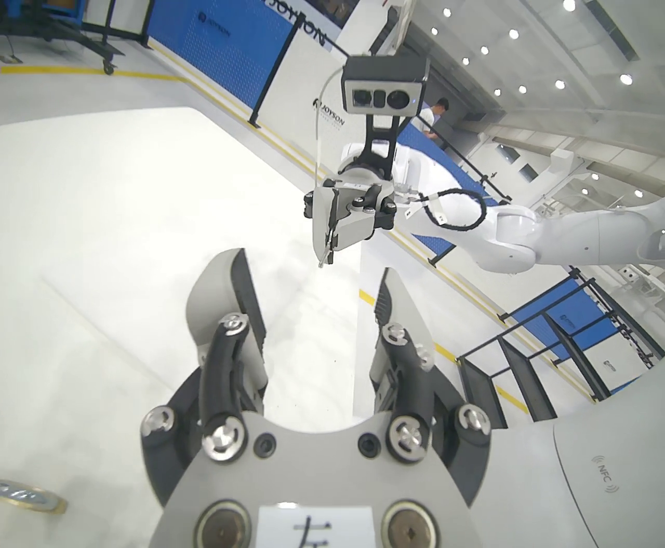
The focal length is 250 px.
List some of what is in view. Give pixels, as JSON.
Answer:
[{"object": "key", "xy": [322, 261]}]

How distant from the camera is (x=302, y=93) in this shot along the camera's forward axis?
2617 mm

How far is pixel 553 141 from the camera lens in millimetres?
4583

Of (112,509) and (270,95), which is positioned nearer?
(112,509)

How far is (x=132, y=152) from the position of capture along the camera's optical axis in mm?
387

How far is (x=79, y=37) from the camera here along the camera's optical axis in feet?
4.902

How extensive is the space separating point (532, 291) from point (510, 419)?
2.341 m

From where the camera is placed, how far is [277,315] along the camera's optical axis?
0.366 meters

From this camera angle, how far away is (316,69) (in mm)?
2468

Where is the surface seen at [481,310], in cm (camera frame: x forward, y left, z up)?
(378.0, -245.8, -55.8)

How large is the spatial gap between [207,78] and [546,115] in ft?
20.935

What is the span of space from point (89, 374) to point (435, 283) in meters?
3.433

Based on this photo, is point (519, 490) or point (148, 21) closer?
point (519, 490)

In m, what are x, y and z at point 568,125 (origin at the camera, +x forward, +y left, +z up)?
(4.389, -4.772, 2.901)

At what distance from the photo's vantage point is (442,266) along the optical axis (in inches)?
146.42

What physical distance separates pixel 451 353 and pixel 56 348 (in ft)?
8.360

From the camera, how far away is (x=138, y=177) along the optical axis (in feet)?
1.193

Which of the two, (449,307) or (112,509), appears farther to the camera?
(449,307)
